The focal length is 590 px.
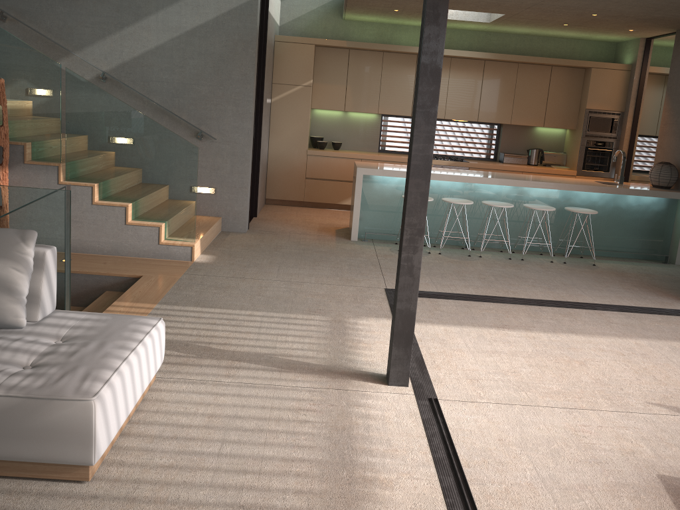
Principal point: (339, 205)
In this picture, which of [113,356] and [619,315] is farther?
[619,315]

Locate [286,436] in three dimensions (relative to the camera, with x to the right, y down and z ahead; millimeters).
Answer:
(-262, 1133, 2879)

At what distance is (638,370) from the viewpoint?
4.06 metres

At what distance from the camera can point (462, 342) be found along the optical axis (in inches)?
169

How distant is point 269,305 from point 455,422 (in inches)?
77.4

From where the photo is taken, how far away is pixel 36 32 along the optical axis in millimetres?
6715

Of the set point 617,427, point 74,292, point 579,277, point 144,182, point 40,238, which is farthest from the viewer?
point 579,277

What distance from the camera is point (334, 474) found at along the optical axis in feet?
8.58

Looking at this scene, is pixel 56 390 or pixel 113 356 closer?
pixel 56 390

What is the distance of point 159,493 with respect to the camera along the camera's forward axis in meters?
2.40

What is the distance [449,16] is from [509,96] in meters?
1.64

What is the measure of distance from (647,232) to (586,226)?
2.57 ft

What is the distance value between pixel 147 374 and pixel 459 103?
722cm

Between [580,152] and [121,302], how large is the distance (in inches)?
286

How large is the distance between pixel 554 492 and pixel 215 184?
527 centimetres

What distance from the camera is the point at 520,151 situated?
9.69 metres

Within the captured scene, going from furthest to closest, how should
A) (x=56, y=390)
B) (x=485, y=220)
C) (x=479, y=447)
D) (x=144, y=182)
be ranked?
(x=485, y=220) → (x=144, y=182) → (x=479, y=447) → (x=56, y=390)

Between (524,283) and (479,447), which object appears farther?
(524,283)

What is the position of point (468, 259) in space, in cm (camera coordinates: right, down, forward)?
(146, 62, 669)

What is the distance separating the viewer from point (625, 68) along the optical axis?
349 inches

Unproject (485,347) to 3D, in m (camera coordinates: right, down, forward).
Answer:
(1.05, 1.03, 4.24)

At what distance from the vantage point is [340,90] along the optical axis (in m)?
9.10

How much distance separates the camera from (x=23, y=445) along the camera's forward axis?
92.1 inches
